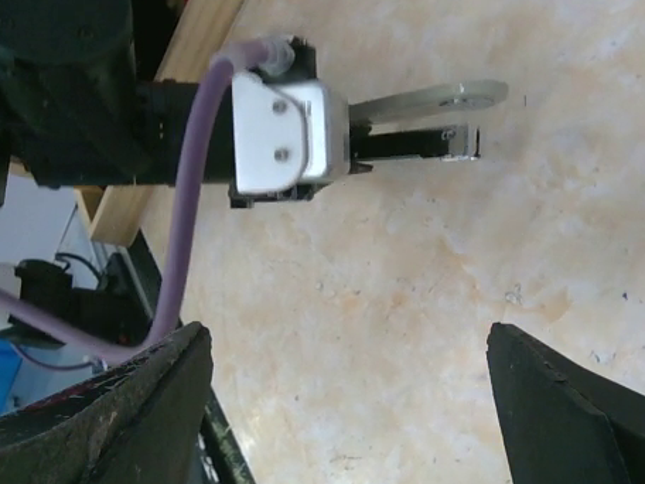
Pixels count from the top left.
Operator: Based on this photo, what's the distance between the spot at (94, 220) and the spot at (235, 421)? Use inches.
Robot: 14 inches
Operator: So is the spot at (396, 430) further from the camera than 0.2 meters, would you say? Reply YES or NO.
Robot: YES
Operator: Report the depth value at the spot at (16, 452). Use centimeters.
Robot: 7 centimeters
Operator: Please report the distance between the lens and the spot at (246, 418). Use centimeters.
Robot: 48 centimeters
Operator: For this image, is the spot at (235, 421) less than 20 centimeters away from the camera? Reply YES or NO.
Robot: NO
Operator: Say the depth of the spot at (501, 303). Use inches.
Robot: 12 inches
